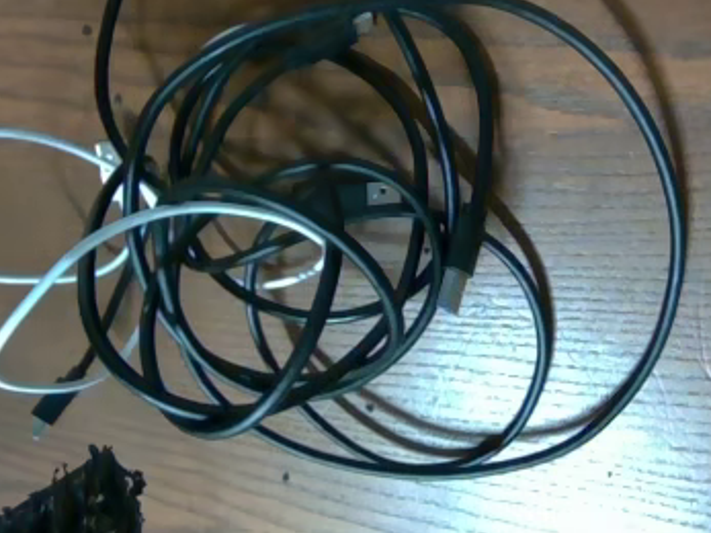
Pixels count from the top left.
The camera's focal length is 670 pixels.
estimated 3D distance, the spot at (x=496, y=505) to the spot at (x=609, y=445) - 5.2 centimeters
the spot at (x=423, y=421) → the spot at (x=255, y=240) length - 9.8 centimeters
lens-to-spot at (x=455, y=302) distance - 21.3 centimeters
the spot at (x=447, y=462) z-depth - 25.8 centimeters
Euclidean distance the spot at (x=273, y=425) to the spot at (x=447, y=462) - 8.1 centimeters
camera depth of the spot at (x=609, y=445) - 22.9 centimeters
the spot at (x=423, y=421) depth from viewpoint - 26.0 centimeters
